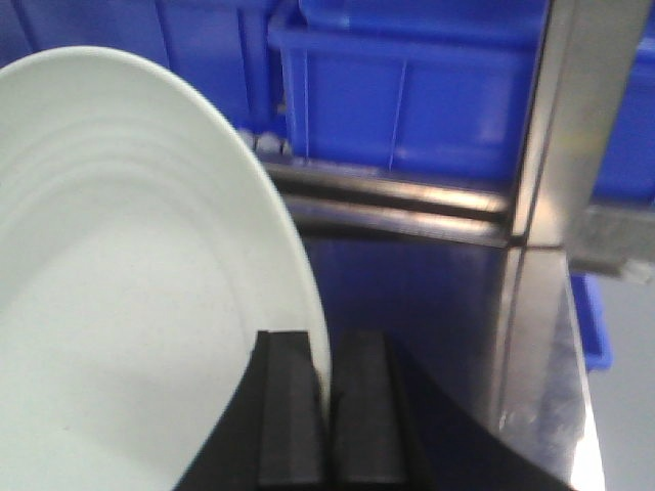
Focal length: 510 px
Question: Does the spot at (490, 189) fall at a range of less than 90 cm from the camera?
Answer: yes

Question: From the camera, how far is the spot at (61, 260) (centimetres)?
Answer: 16.3 cm

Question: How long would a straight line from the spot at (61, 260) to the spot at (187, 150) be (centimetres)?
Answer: 6.2 cm

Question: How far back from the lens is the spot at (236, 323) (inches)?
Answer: 5.6 in

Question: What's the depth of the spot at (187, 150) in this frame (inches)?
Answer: 5.4 in

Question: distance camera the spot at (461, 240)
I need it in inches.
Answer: 22.1 in

